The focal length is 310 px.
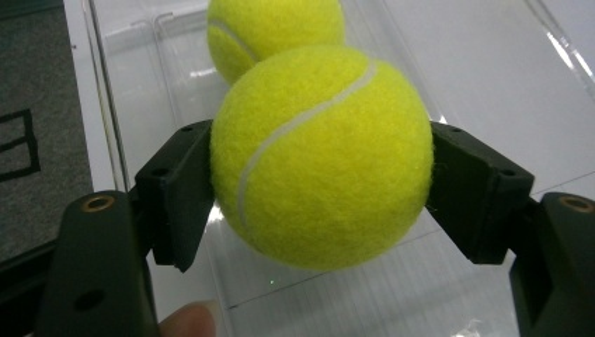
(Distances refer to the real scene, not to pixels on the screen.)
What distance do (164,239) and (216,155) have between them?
0.092 feet

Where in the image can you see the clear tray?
(491, 90)

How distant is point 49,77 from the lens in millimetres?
933

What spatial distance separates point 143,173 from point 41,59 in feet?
3.985

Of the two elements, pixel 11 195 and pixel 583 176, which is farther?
pixel 11 195

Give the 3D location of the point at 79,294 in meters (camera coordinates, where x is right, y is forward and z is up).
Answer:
(-0.037, 0.051, -0.021)

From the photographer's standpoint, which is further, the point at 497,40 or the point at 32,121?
the point at 32,121

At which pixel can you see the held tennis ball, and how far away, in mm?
[319,159], 77 mm

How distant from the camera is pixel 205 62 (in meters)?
0.190

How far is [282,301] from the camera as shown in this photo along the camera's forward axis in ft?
0.474

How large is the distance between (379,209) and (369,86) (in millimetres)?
33

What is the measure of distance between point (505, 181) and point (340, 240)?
0.044 metres

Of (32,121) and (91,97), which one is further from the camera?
(32,121)

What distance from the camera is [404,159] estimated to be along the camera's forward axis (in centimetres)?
8.1

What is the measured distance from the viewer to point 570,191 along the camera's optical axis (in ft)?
0.562

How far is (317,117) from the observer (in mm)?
77

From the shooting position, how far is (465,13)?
207 millimetres

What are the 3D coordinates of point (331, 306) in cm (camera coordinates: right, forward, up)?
(1.6, 14.5, -6.6)

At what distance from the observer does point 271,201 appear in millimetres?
82
